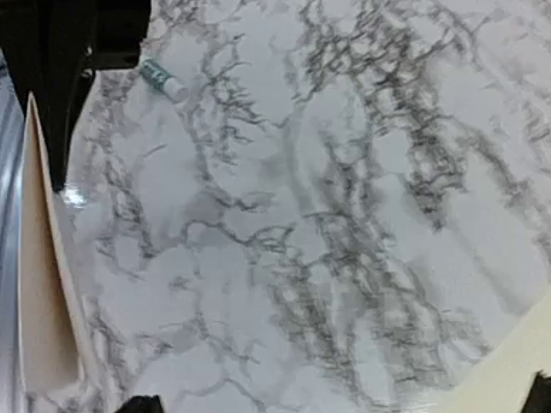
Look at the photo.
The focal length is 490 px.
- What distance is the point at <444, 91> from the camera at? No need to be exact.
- Estimated at 51 centimeters.
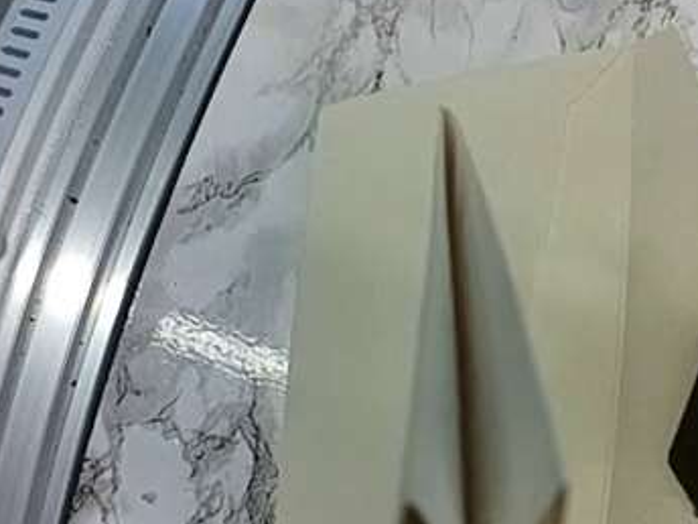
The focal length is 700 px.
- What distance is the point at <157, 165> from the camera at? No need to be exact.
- Estimated at 32 centimeters.
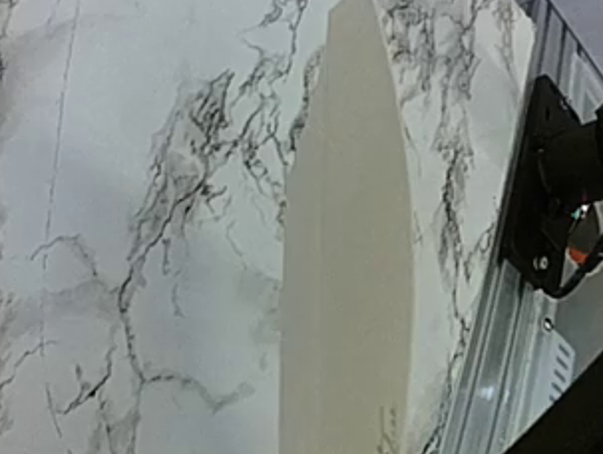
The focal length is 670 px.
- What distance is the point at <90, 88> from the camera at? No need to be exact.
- Estimated at 28 centimeters.
